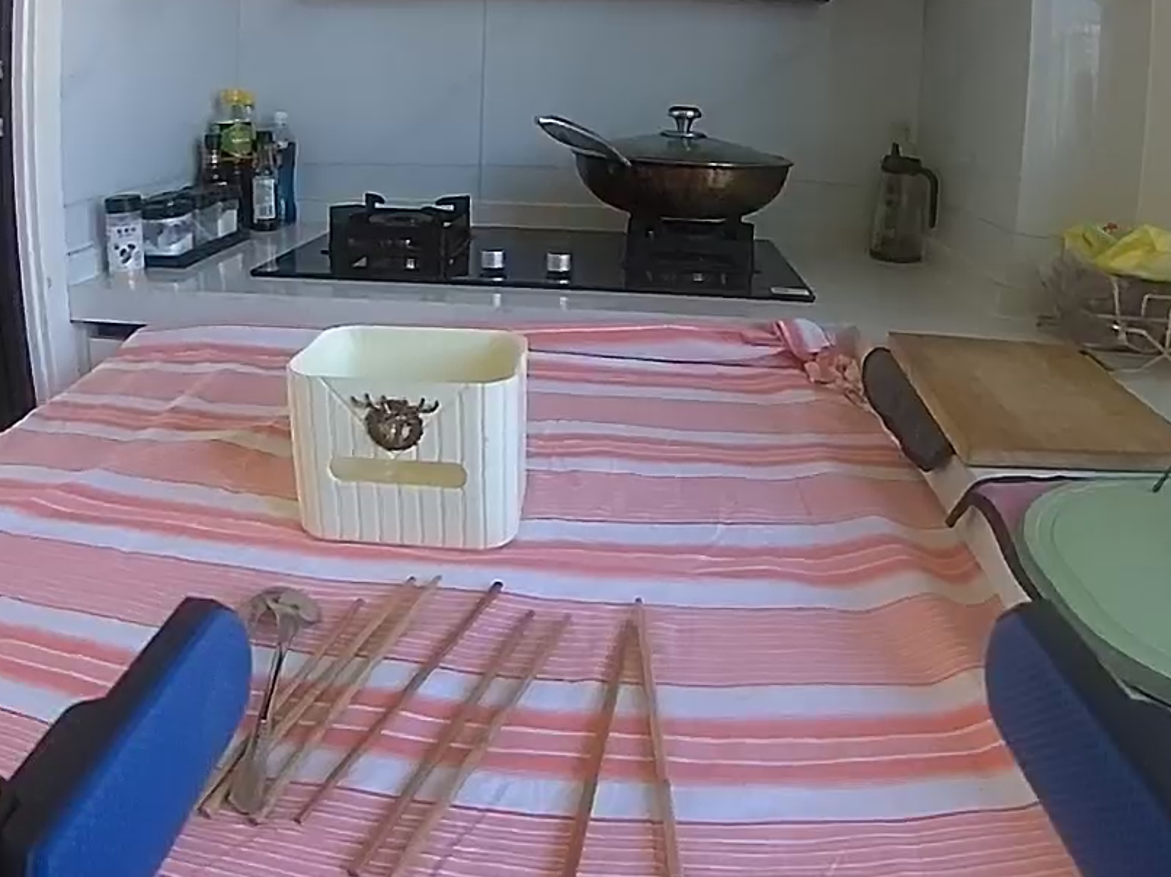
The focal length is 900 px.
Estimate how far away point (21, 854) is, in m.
0.057
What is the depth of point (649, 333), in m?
1.005
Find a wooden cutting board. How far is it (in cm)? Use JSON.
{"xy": [1013, 406], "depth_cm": 70.4}
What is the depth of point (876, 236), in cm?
146.1
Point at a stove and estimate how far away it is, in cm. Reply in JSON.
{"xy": [376, 242], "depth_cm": 127.1}
